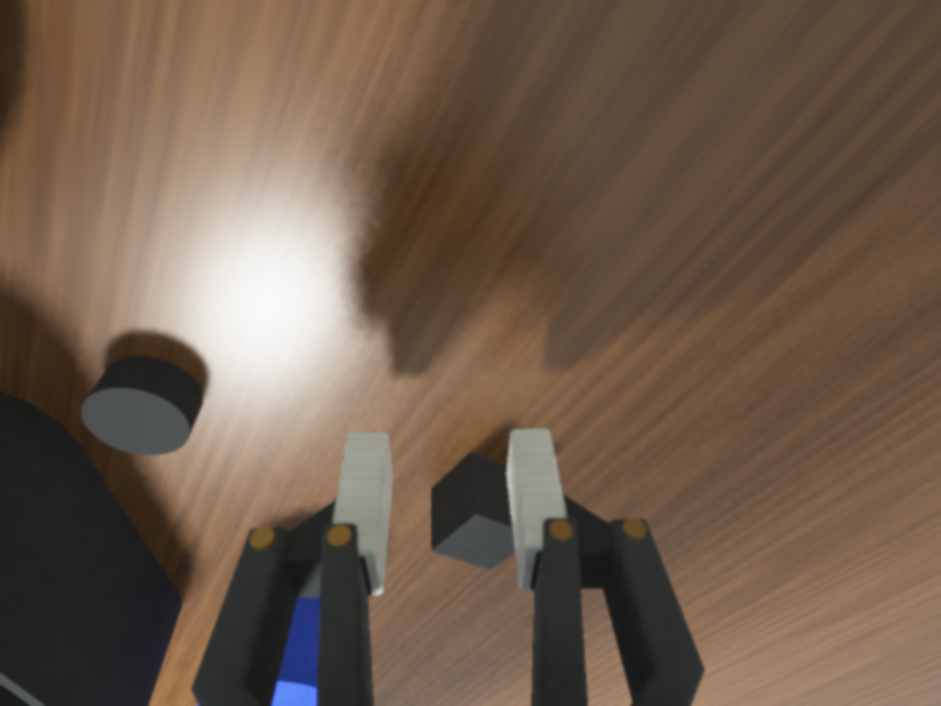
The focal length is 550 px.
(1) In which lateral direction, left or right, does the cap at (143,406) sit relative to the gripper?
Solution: Aligning the TCP with the cap at (143,406) requires a shift to the left.
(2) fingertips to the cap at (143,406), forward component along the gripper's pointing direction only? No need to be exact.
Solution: Ignoring sideways offset, the cap at (143,406) is ahead of the fingertips along the gripper's pointing direction by 0.01m.
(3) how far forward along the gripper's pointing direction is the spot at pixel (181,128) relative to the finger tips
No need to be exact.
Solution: For the fingertips to be even with the spot at pixel (181,128), the arm must advance 0.02m.
